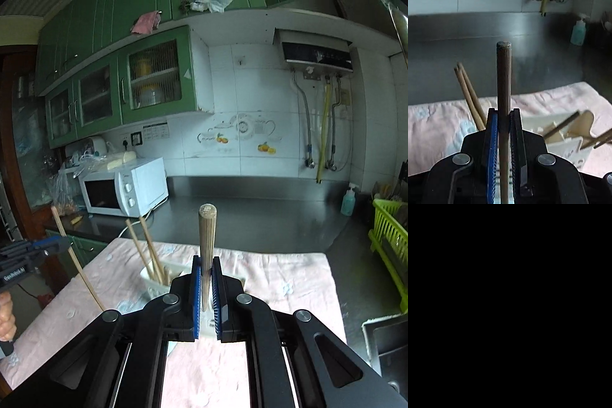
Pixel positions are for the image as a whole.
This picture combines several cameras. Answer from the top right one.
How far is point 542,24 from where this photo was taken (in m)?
1.136

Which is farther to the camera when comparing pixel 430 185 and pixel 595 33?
pixel 595 33

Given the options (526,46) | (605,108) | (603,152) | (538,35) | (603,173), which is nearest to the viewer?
(603,173)

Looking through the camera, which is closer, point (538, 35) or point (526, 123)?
point (526, 123)

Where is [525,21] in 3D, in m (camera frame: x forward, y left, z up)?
(1.098, -0.082, 0.410)

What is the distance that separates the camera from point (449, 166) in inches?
3.16

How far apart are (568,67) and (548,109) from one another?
1.088 feet

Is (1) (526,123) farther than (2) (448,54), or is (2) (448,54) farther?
(2) (448,54)

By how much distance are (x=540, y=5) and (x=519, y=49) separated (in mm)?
319

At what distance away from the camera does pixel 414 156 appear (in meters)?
0.422

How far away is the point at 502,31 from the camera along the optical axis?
1.082 m

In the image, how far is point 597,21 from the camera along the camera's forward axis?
3.543 ft

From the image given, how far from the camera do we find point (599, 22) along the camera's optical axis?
105.9 centimetres

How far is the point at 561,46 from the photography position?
3.439 ft

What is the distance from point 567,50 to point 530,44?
0.594 ft

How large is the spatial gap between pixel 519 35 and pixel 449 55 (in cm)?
42.2

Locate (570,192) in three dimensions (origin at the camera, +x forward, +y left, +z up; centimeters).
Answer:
(6.9, -2.0, -3.1)

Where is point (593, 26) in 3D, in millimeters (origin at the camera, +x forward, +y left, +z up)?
(1060, -437, 380)

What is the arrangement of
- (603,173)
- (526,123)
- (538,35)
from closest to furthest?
1. (526,123)
2. (603,173)
3. (538,35)

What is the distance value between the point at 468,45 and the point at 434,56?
18.0cm

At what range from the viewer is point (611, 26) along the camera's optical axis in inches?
40.13

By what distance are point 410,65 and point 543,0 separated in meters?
0.740

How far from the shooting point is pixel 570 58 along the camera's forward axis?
937 millimetres
